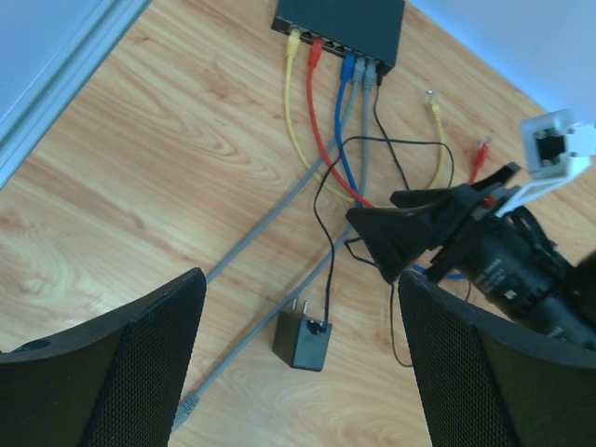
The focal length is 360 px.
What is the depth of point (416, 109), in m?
0.481
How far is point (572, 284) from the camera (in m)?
0.237
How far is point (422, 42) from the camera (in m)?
0.501
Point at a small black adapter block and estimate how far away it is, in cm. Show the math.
Position in the image: (301, 344)
Opposite edges: (295, 367), (306, 317)
Size in the image = √((306 - 295)² + (367 - 317)²) = 51 px
Actual size ≈ 4.3 cm
Distance from the camera = focal length · actual size / size in the image = 360 · 4.3 / 51 = 30.4 cm
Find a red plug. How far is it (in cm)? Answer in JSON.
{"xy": [482, 153], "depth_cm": 49.3}
